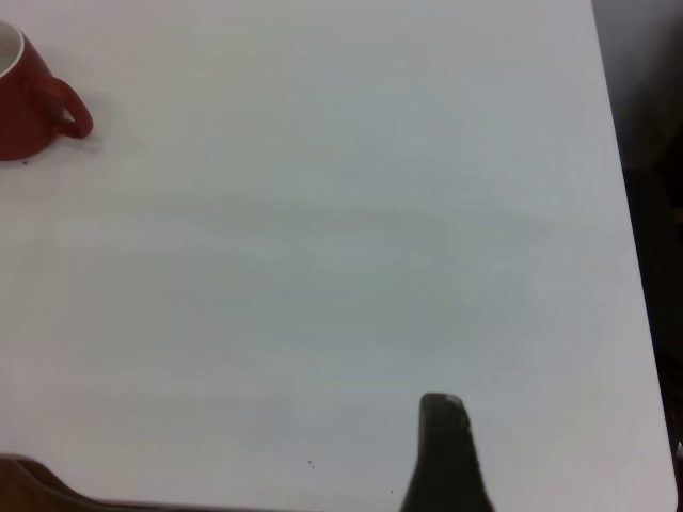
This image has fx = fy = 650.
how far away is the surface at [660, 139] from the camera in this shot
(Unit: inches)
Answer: 45.7 in
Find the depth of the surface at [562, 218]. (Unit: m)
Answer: 0.559 m
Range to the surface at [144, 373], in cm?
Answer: 48.4 cm
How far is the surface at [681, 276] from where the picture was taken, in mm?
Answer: 784 mm
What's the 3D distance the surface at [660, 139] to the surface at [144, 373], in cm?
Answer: 103.0 cm
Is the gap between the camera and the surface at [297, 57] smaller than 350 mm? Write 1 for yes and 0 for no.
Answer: 0
